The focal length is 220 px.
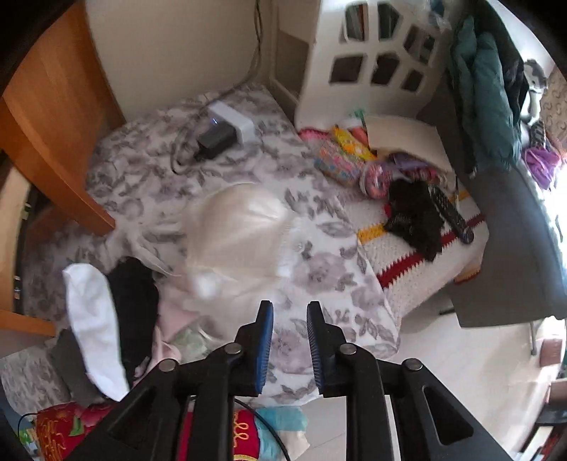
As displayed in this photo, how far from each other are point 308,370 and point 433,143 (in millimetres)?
491

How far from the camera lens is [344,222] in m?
0.334

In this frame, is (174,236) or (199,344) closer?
(199,344)

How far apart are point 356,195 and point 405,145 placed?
0.503ft

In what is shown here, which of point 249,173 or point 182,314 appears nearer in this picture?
point 182,314

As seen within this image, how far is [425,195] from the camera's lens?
0.987ft

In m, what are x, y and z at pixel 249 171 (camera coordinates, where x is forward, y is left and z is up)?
(0.353, 0.066, 0.135)

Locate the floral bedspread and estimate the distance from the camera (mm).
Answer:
[319,269], 304 mm

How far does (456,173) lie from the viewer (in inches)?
15.90

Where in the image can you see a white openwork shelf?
(372, 60)

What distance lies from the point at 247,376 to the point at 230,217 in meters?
0.196

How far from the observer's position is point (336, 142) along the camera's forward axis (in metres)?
0.345

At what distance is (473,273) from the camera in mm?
450

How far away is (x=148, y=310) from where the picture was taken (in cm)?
21.1

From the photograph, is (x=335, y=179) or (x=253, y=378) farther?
(x=335, y=179)

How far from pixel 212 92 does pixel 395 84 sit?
46.1cm

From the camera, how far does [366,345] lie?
0.891ft

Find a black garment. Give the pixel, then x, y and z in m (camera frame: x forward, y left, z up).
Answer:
(134,294), at (0.205, 0.178, -0.052)

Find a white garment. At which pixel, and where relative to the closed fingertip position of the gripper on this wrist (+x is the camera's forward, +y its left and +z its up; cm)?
(237, 231), offset (11.1, 5.7, 5.8)

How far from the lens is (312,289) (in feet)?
0.964

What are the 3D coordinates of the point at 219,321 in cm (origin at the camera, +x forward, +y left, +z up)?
(26.8, 9.0, -9.3)
